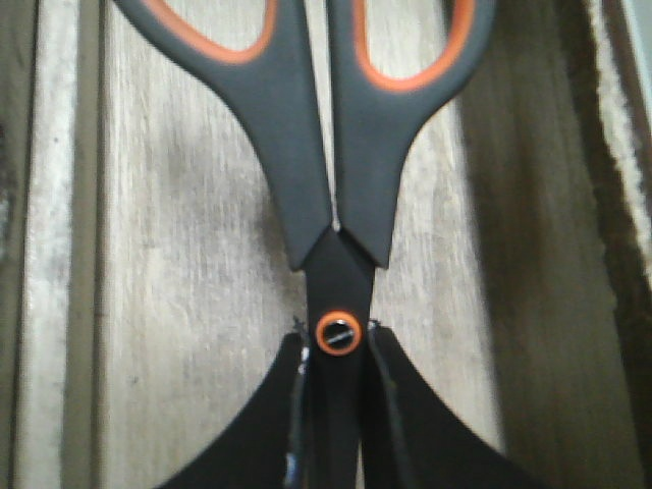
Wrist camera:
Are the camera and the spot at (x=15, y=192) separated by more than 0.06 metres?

Yes.

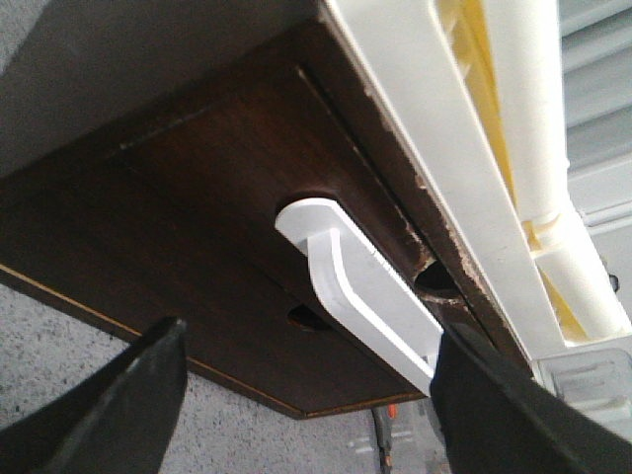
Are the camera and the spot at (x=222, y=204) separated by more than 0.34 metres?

No.

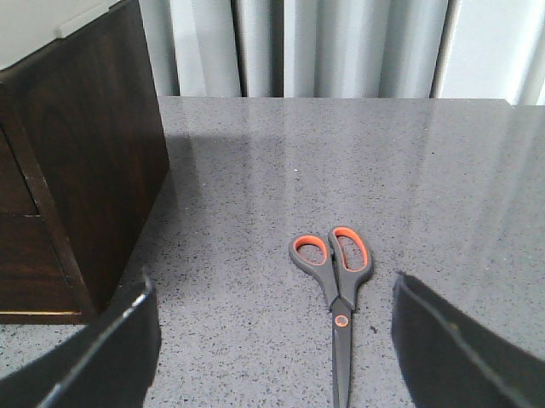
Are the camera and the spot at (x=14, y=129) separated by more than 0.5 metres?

No.

